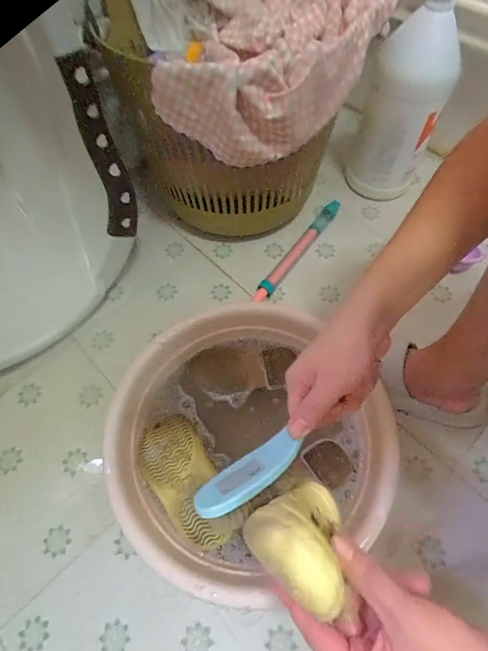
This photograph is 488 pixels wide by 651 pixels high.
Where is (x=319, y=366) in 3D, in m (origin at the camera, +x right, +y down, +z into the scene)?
(0.069, 0.037, 0.330)

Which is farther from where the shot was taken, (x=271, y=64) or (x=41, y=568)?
(x=41, y=568)

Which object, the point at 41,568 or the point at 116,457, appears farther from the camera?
the point at 41,568

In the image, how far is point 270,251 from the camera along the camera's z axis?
0.75 meters

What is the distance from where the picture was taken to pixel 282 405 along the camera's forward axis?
526 millimetres

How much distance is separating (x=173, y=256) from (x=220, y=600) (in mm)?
575

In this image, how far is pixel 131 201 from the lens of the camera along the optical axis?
59.1cm

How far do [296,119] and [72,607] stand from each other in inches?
27.92

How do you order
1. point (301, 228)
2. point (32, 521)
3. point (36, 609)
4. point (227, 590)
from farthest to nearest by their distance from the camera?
1. point (301, 228)
2. point (32, 521)
3. point (36, 609)
4. point (227, 590)

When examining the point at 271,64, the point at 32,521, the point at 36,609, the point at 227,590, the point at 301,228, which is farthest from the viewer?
the point at 301,228

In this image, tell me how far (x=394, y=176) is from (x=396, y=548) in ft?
2.20

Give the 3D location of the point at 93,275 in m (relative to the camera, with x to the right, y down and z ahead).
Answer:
(-0.276, -0.091, 0.664)

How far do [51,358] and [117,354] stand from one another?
11.5 centimetres

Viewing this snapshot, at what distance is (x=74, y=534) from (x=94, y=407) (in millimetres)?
186

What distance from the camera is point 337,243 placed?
29.47 inches

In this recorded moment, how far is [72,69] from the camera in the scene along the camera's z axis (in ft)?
1.36

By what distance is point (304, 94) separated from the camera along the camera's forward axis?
0.45m

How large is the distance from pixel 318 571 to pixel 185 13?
81.1 cm

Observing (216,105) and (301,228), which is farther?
(301,228)

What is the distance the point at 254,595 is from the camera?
36.9 cm

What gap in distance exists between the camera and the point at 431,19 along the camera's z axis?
54.7 centimetres

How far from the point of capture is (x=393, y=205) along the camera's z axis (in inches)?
30.45

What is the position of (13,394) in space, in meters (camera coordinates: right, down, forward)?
(-0.393, 0.117, 0.618)
